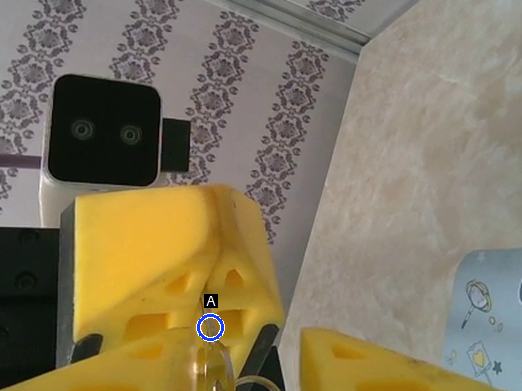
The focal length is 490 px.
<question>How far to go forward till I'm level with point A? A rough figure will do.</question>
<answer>13 mm in the pointing direction.</answer>
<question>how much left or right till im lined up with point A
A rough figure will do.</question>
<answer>It's 8 mm left.</answer>
